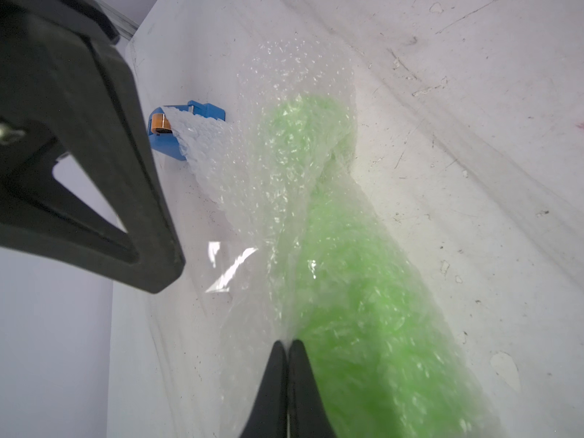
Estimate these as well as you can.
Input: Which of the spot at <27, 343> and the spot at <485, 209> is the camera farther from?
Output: the spot at <27, 343>
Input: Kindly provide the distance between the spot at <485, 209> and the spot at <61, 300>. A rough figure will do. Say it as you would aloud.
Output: six hundred seventeen millimetres
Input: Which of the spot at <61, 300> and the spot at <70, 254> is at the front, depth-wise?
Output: the spot at <70, 254>
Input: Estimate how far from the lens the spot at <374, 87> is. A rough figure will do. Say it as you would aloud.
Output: two hundred three millimetres
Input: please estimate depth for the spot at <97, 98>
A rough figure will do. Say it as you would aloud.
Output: sixty-eight millimetres
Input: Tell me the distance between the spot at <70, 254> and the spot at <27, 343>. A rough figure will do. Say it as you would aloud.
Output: five hundred millimetres
